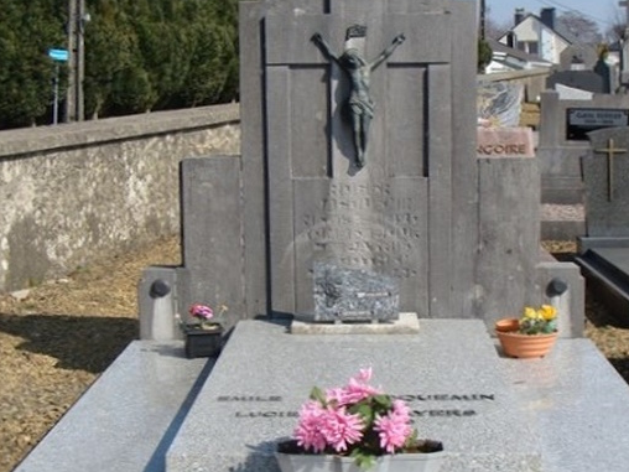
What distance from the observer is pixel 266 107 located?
7512mm

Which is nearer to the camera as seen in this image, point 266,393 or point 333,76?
point 266,393

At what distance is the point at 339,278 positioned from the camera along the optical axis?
7041 mm

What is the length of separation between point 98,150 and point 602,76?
880 inches

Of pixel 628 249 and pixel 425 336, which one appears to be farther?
pixel 628 249

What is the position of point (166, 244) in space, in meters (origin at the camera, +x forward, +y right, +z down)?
(13.60, -1.64, 0.10)

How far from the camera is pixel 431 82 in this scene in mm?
7437

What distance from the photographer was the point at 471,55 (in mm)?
7481

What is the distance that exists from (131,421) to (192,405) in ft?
1.39

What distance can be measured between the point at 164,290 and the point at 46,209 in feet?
12.6

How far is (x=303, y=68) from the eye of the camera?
24.6 feet

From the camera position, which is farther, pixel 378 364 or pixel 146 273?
pixel 146 273

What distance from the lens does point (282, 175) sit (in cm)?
751

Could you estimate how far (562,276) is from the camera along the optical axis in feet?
24.7

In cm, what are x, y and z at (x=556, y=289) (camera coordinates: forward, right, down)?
(753, 150, 33)

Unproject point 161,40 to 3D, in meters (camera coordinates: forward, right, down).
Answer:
(21.60, -2.69, -3.44)

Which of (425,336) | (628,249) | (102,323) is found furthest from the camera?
(628,249)

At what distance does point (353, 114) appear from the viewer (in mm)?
7392

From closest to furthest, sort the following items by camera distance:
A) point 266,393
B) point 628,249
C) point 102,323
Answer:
point 266,393
point 102,323
point 628,249

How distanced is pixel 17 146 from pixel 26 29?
892 cm

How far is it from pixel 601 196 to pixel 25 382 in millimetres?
5847

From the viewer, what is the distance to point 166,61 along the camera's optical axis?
21.6 m

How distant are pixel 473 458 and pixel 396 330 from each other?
2114 mm
